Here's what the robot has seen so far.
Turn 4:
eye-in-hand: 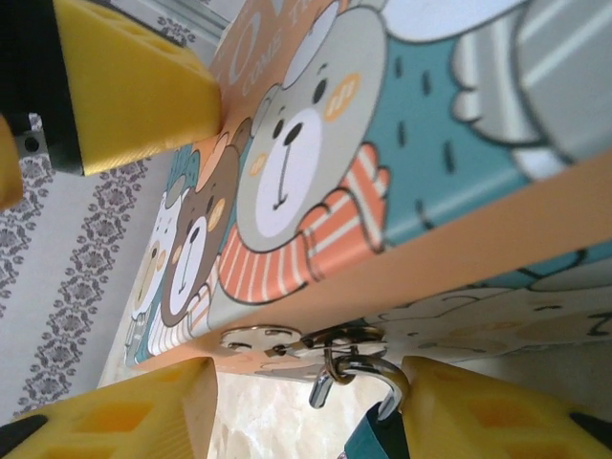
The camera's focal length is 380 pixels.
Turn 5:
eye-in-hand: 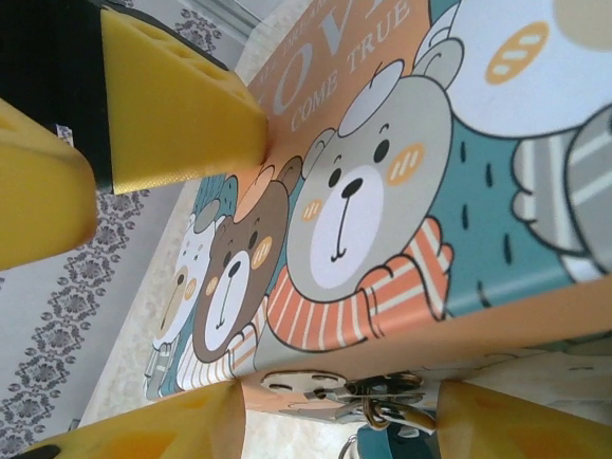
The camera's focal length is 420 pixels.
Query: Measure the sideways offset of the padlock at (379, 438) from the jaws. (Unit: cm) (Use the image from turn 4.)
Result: Right 1.7 centimetres.
